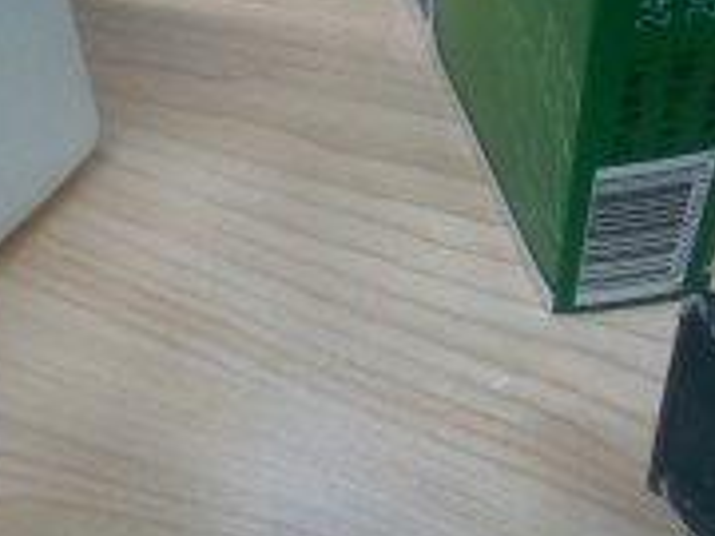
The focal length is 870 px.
Which would the camera see as farther away: the green box at column 609, row 41 or the surface at column 53, row 49? Reply in plain English. Looks like the surface at column 53, row 49.
Check whether the distance from the camera to the surface at column 601, row 434 exceeds 11 inches. no
Please tell me the depth of the surface at column 482, row 295 as seen from the camera. Reply in plain English. Roughly 6.6 inches.
In this picture, how far from the camera is the surface at column 542, row 172? Reply in plain English. Estimated at 6.1 inches.
